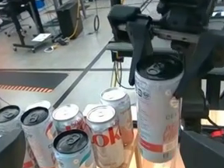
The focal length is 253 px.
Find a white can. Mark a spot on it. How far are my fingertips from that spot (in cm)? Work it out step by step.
Where the fingertips would meet: pixel (104, 141), depth ≈ 11.0 cm
White can: pixel (158, 113), depth ≈ 31.0 cm
Forward = object depth − fingertip depth = 31.0 − 11.0 = 20.0 cm
Right of the fingertips ≈ 8.5 cm
Down from the fingertips ≈ 0.2 cm
Total distance = √(forward² + right² + down²) = √(20.0² + 8.5² + 0.2²) = 21.7 cm
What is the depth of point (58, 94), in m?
2.943
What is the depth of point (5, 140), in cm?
9.3
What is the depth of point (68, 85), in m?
3.065
